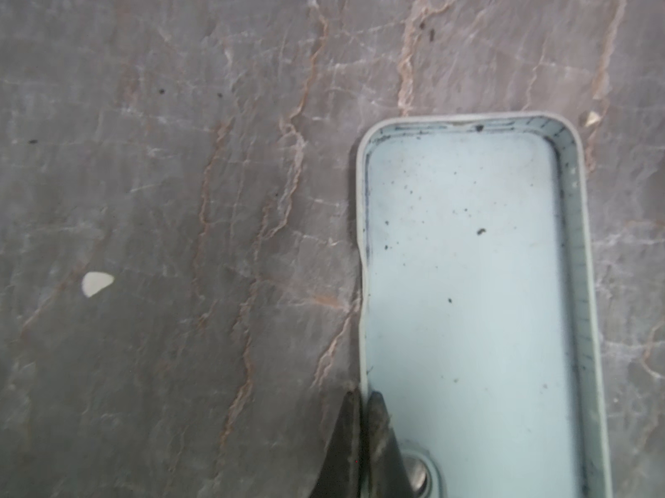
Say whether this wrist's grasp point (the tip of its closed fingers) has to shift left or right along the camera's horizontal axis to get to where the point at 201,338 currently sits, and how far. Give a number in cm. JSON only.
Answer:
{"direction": "left", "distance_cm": 5.9}

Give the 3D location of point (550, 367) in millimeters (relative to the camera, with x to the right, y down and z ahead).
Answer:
(77, 39, 89)

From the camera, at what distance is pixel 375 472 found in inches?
2.43

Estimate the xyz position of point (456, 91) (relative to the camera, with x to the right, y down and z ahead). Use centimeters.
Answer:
(4.6, -5.5, 9.8)

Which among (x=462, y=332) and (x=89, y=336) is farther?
(x=89, y=336)

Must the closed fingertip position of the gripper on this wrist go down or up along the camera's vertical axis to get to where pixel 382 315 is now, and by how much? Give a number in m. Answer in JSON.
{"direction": "up", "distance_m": 0.027}

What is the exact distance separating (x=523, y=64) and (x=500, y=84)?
1.1cm

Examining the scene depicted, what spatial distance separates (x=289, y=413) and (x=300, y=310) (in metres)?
0.035

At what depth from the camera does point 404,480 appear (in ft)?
0.194

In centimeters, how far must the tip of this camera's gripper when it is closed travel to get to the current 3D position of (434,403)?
2.5

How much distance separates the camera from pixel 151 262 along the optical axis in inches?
4.56

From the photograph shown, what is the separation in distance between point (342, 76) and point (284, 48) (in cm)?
2.5

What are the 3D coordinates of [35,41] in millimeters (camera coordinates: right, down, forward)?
(-118, -78, 127)

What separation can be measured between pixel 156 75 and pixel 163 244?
0.205 feet

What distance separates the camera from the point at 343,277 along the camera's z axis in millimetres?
103

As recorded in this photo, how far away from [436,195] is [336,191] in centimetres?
3.7

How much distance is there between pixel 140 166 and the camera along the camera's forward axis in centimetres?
11.8

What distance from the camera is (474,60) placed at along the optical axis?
0.319 ft

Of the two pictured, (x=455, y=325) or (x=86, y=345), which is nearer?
(x=455, y=325)

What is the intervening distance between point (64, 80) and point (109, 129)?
27 mm

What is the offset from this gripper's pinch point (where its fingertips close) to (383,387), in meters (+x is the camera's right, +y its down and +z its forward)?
(0.008, -0.003, 0.005)

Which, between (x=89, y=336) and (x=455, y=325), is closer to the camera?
(x=455, y=325)

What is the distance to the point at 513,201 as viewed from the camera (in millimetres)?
93

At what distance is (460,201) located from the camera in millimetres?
96

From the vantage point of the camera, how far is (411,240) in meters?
0.099
